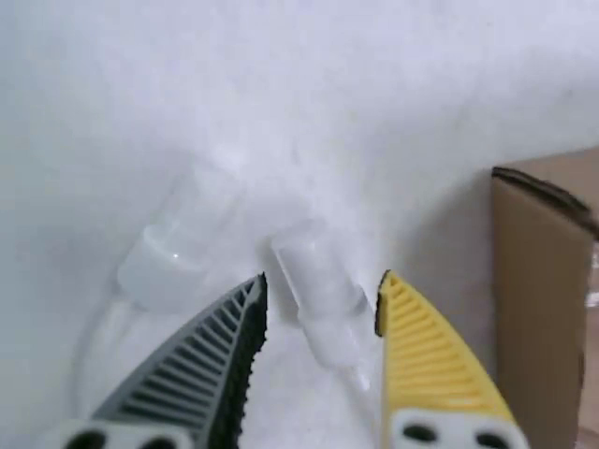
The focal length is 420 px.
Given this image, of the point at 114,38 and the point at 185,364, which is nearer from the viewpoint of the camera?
the point at 185,364

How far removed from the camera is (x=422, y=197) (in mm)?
142

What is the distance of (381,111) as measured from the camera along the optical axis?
134 mm

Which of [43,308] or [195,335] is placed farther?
[43,308]

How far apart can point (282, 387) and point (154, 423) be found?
3.46 inches

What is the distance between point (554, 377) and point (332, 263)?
0.239 feet

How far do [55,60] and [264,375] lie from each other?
0.416 feet

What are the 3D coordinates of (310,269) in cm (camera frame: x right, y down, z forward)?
(0.4, 1.5, 14.8)

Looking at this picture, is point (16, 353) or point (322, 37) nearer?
point (322, 37)

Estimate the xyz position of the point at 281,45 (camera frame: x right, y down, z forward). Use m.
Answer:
(-0.006, -0.055, 0.129)

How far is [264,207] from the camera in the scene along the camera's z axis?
14.2 cm

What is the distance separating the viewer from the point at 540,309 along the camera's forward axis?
12.1 cm

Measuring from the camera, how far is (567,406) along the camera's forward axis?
0.113m

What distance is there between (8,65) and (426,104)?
13.0 centimetres

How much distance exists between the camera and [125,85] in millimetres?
131

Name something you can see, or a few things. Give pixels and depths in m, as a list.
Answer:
- cardboard box (537,282): 0.120 m

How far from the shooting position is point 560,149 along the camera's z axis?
0.451 ft

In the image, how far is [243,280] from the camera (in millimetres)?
149
